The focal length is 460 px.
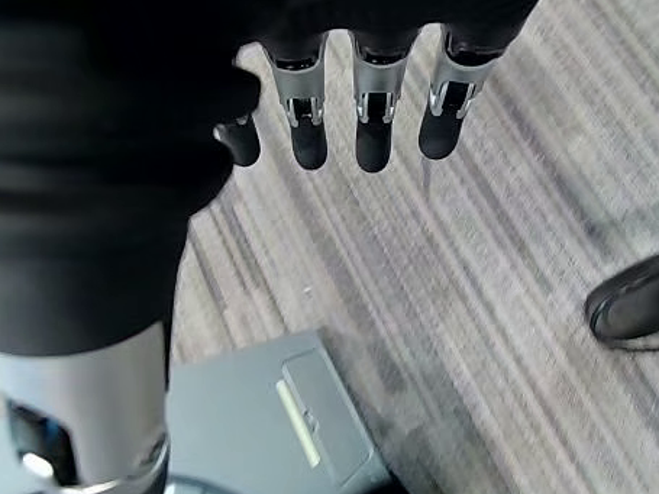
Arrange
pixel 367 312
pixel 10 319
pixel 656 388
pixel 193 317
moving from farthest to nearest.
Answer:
1. pixel 193 317
2. pixel 367 312
3. pixel 656 388
4. pixel 10 319

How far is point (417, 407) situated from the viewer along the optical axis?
52.3cm

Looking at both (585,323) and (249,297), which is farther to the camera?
(249,297)

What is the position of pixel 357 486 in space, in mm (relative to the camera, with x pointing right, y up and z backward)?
(29, -248, -464)

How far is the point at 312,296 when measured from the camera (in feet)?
1.94

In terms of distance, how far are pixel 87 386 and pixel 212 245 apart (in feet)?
1.99

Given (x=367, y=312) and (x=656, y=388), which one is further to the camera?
(x=367, y=312)

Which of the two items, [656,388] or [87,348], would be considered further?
[656,388]

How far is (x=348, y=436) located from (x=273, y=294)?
21.3 cm

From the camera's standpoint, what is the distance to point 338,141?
0.59 m

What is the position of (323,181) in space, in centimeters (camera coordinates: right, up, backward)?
(-0.7, 8.4, -59.2)

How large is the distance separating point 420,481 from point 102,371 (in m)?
0.53

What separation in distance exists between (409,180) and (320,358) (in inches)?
9.44

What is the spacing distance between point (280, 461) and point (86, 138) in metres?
0.41

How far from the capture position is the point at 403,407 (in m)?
0.53

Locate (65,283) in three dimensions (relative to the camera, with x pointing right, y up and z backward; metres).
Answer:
(-0.035, -0.005, -0.062)

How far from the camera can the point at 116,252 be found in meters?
0.06

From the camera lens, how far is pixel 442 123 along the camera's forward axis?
170 mm

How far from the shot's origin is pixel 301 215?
60.3cm

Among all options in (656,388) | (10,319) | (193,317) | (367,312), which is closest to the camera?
(10,319)

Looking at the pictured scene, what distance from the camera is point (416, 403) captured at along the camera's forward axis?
1.720ft

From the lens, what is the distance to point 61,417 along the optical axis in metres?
0.08
